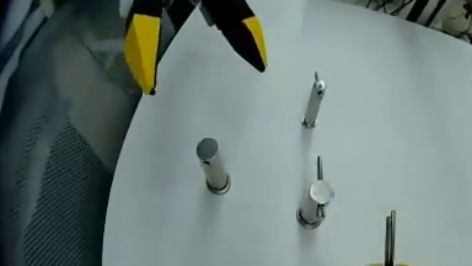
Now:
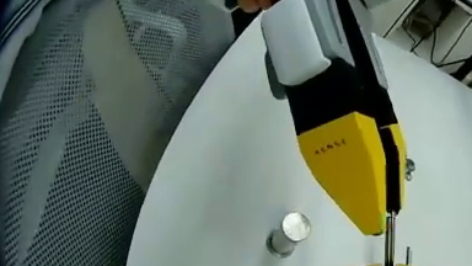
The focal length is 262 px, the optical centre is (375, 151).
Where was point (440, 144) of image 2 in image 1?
[380, 75]
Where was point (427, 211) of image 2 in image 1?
[367, 135]
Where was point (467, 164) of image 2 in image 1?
[414, 89]
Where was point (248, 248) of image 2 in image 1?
[193, 192]
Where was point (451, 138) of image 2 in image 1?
[393, 68]
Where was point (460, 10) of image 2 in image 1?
out of view
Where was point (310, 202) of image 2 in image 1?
[244, 144]
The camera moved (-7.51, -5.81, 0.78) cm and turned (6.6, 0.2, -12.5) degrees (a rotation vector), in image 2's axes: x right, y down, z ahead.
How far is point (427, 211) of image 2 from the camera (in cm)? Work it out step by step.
In image 1: (367, 135)
Lens distortion: small
With the camera's turn undone = (367, 135) rotated by (-6.6, -0.2, 12.5) degrees = (366, 164)
Shift in x = 366 - 427 = -61 px
Pixels from centre = 366 - 375 = -9 px
Depth = (focal length × move right - pixels from centre × move ahead) / shift = (262 × (-7.51) - (-9) × 0.78) / (-61) = (-1967.62 - (-7.02)) / (-61) = -1960.6 / (-61) = 32.1 cm
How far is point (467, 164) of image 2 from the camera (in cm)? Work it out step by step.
In image 1: (414, 89)
Lens distortion: too large to triangulate
Estimated depth ≈ 40.9 cm
